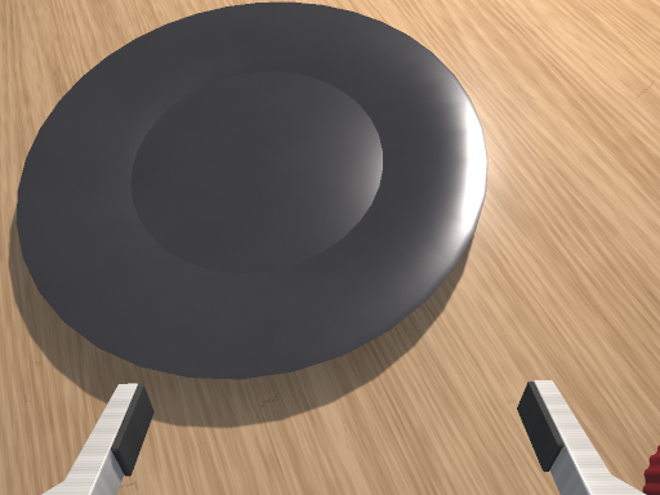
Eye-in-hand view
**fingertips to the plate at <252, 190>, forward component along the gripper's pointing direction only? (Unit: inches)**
4.6 in

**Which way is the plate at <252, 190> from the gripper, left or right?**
left

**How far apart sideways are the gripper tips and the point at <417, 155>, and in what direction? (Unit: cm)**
4.2 cm to the right

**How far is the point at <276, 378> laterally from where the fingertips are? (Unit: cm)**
2.3 cm to the left

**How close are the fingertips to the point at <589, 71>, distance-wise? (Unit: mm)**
240 mm

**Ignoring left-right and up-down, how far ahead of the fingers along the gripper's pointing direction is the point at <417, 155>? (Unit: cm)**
12.4 cm

